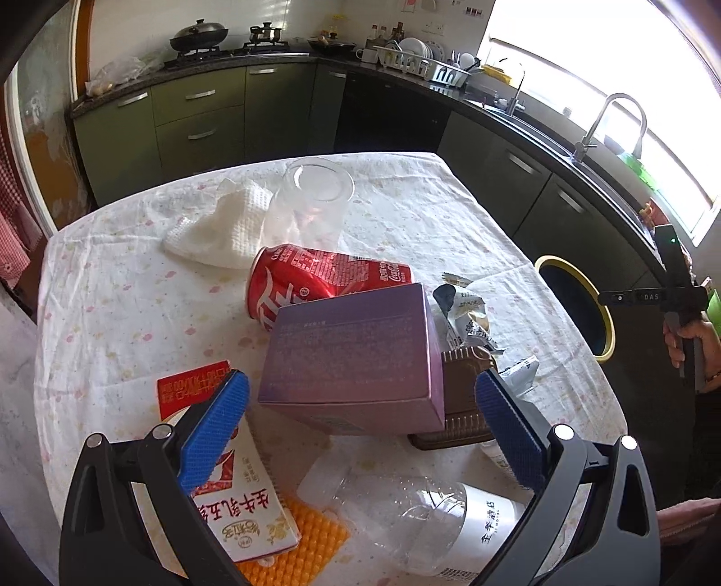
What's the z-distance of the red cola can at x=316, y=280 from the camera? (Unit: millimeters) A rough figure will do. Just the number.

170

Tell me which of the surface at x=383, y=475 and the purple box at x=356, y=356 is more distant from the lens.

surface at x=383, y=475

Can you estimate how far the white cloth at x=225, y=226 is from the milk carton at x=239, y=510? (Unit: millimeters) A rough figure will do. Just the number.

222

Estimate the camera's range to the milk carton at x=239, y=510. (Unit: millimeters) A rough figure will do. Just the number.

94

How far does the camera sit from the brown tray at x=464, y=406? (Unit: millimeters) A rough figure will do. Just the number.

154

